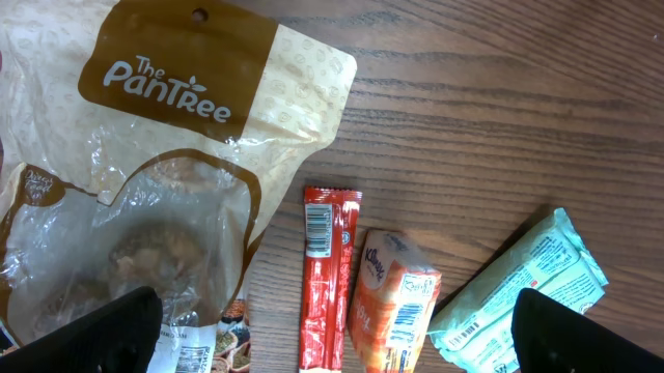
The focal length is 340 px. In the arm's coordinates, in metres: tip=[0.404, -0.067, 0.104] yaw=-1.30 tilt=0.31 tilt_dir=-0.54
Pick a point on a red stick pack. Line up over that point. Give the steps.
Red stick pack: at (330, 203)
Going straight down, the gripper lands at: (288, 200)
Gap right in the image ≈ 0.023 m
Gap up in the image ≈ -0.001 m
Image right, in the arm's axes = (cos(yaw), sin(yaw)) = (cos(-1.30), sin(-1.30)) = (0.267, -0.964)
Image up, in the arm's axes = (-sin(yaw), cos(yaw)) = (0.964, 0.267)
Move = gap right × image right + gap up × image up = 0.023 × (0.267, -0.964) + (-0.001) × (0.964, 0.267) = (0.005, -0.022) m
Target = tip + move = (0.404, -0.067) + (0.005, -0.022) = (0.409, -0.089) m
Distance to move = √(0.005² + (-0.022)²) = 0.023 m
Lined up before moving (within 0.02 m)? 0.023 ≥ 0.02, so no
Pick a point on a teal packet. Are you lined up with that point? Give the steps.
Teal packet: at (547, 264)
Going straight down, the gripper lands at: (288, 200)
Gap right in the image ≈ 0.169 m
Gap up in the image ≈ -0.047 m
Image right, in the arm's axes = (cos(yaw), sin(yaw)) = (cos(-1.30), sin(-1.30)) = (0.267, -0.964)
Image up, in the arm's axes = (-sin(yaw), cos(yaw)) = (0.964, 0.267)
Move = gap right × image right + gap up × image up = 0.169 × (0.267, -0.964) + (-0.047) × (0.964, 0.267) = (0.000, -0.175) m
Target = tip + move = (0.404, -0.067) + (0.000, -0.175) = (0.404, -0.242) m
Distance to move = √(0.000² + (-0.175)²) = 0.175 m
Lined up (within 0.02 m)? 0.175 ≥ 0.02, so no
